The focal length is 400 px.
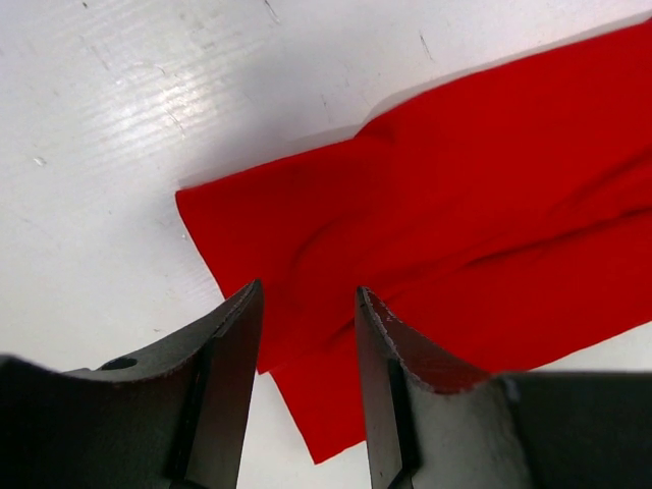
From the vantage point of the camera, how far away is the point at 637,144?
262 millimetres

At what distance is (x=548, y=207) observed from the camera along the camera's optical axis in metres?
0.267

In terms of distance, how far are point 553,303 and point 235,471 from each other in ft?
0.900

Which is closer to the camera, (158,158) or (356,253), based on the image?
(158,158)

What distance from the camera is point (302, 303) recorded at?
0.833 ft

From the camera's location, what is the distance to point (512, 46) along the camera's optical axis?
0.756ft

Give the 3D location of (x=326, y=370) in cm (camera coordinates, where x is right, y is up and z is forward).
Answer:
(0.1, -8.7, 28.2)

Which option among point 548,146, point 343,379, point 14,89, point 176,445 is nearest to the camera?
point 176,445

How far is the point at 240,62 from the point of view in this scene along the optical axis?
0.207m

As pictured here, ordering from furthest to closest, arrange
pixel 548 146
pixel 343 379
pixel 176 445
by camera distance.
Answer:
pixel 343 379
pixel 548 146
pixel 176 445

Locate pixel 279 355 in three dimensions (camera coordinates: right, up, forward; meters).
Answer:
(-0.030, -0.072, 0.265)

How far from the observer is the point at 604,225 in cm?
28.3

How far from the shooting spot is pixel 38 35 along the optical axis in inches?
7.37

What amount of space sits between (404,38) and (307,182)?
0.096 meters

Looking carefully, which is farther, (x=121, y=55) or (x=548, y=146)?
(x=548, y=146)

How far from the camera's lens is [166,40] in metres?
0.198

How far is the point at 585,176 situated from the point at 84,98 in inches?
11.99

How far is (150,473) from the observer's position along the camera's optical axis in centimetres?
6.3

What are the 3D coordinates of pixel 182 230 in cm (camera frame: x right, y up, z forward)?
(-8.3, 1.0, 23.4)

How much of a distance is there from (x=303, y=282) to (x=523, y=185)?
15.5 centimetres

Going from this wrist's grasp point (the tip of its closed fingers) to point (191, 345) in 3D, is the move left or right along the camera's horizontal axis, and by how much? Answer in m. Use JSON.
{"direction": "left", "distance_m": 0.023}

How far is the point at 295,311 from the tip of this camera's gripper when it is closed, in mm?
109

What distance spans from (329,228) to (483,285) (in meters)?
0.120

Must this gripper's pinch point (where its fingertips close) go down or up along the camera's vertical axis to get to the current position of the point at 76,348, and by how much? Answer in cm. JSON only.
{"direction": "down", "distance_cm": 4.6}

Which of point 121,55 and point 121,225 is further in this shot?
point 121,225

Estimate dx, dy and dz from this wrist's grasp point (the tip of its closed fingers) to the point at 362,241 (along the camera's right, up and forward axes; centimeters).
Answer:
(2.9, 2.1, 9.9)

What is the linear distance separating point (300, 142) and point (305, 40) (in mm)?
53
